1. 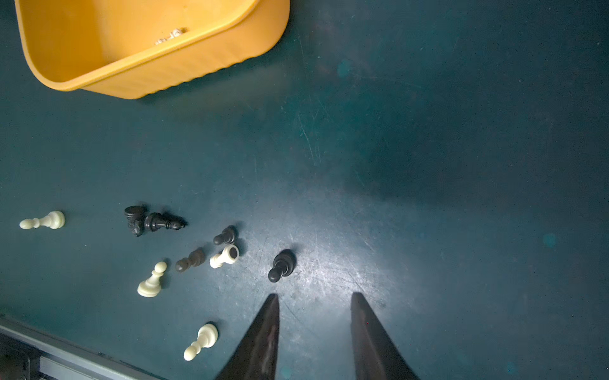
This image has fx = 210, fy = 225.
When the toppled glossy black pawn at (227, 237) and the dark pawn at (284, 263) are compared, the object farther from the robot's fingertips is the toppled glossy black pawn.
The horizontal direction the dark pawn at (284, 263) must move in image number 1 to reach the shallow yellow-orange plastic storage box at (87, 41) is left.
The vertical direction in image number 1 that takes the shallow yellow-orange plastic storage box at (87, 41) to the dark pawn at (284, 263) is down.
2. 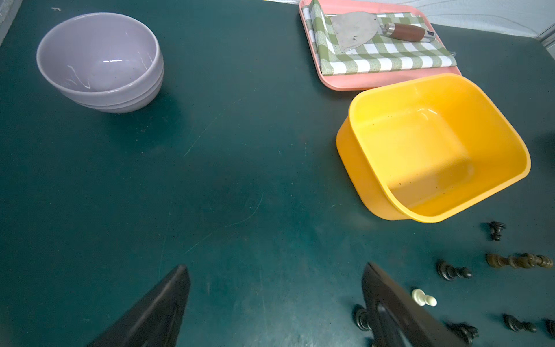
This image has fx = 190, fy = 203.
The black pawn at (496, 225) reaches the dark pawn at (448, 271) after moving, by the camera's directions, 0.098 metres to the left, 0.043 metres down and 0.034 metres back.
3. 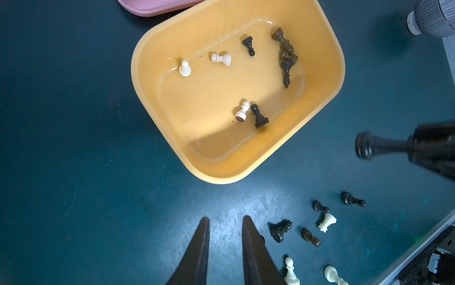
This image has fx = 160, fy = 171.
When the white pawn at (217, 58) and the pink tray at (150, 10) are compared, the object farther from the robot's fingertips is the pink tray.
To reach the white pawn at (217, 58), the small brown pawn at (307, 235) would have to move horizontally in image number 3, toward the left.
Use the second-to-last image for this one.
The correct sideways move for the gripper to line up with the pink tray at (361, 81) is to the right.
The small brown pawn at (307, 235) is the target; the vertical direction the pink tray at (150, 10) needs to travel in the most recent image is down.
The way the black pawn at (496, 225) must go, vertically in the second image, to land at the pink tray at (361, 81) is up.
